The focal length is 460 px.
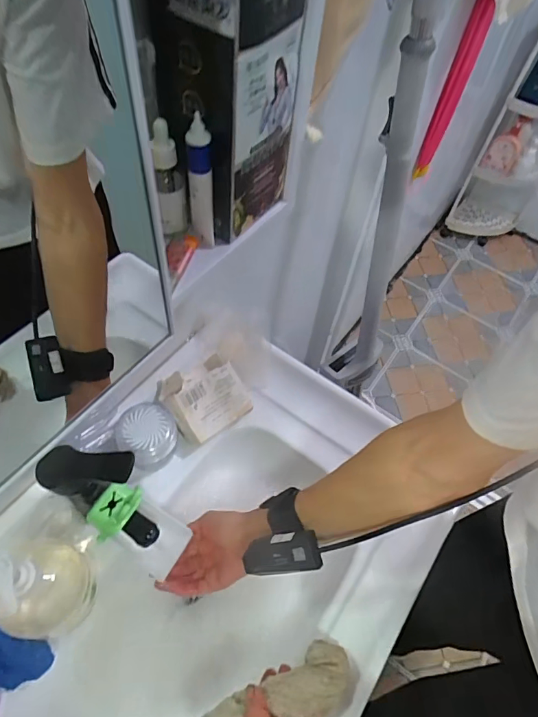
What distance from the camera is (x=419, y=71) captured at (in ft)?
1.737

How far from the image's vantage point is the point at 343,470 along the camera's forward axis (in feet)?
1.387

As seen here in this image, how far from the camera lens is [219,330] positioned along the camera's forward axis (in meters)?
0.640

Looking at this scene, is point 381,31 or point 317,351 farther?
point 317,351

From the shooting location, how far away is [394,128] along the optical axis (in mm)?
587

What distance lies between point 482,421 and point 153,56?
1.088 ft

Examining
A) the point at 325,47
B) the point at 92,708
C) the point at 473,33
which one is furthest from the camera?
the point at 473,33

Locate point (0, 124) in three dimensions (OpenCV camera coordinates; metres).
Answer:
(-0.269, -0.235, 0.456)

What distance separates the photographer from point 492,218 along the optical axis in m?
2.026

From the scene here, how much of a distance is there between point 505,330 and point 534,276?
354 millimetres

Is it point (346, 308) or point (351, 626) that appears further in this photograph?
point (346, 308)

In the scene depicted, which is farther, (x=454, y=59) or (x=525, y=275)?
(x=525, y=275)

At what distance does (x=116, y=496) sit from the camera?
450mm

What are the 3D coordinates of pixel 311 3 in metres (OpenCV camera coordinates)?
(0.030, -0.246, 0.315)

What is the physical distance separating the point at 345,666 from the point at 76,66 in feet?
2.059

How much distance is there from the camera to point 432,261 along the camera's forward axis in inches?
75.85

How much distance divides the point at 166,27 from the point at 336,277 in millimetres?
880

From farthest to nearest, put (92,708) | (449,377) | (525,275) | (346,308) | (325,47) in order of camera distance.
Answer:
(525,275) → (449,377) → (346,308) → (92,708) → (325,47)

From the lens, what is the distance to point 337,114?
25.53 inches

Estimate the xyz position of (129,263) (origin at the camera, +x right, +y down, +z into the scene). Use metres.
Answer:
(-0.219, -0.149, 0.714)

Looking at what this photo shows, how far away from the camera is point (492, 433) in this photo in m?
0.310

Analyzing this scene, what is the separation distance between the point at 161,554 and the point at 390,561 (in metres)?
0.256

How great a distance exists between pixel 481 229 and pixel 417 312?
23.42 inches
